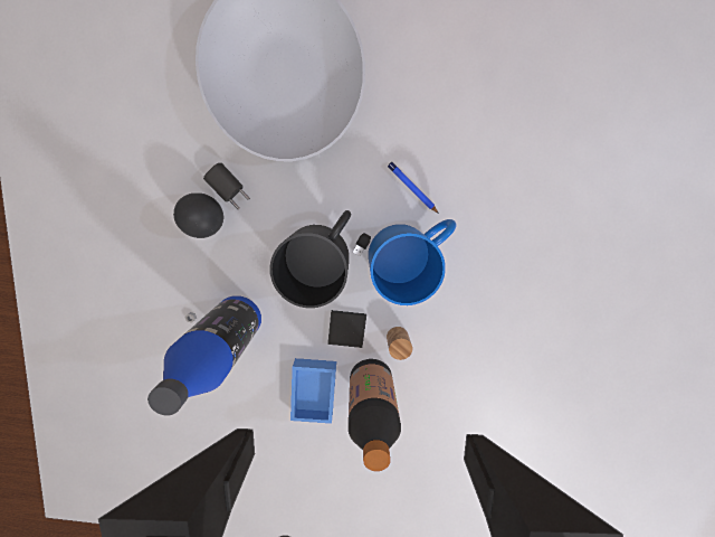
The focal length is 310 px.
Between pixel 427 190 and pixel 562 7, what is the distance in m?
0.25

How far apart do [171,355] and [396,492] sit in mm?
463

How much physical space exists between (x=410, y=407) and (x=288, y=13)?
0.56 meters

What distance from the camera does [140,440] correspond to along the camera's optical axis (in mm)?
522

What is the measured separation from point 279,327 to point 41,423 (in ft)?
1.43

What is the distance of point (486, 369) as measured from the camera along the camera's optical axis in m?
0.49

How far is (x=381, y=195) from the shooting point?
0.42 meters

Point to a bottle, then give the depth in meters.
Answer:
(206,354), 0.324 meters

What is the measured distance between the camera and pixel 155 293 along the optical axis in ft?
1.49

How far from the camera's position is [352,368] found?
1.595ft

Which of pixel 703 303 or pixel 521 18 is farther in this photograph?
pixel 703 303

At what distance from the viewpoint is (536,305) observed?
1.506 ft

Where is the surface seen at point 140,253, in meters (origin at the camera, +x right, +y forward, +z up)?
(-0.304, 0.438, 0.021)

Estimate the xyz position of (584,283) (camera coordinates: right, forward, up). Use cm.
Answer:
(32.7, 45.0, -2.2)

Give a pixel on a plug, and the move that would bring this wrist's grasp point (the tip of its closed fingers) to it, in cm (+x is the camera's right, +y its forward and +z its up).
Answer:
(362, 244), offset (0.6, 30.3, 10.2)

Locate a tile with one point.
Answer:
(346, 329)

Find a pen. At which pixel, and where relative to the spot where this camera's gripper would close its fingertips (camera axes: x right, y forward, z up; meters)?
(412, 187), offset (0.071, 0.283, 0.174)

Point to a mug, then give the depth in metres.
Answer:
(312, 264), 0.438 metres

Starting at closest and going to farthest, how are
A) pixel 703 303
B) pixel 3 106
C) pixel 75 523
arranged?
pixel 3 106 < pixel 703 303 < pixel 75 523

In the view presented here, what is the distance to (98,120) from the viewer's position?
393 millimetres

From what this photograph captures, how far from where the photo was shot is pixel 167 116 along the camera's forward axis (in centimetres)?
39.2

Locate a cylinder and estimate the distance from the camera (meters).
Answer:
[399, 342], 0.433 meters

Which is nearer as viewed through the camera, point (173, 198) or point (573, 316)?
point (173, 198)
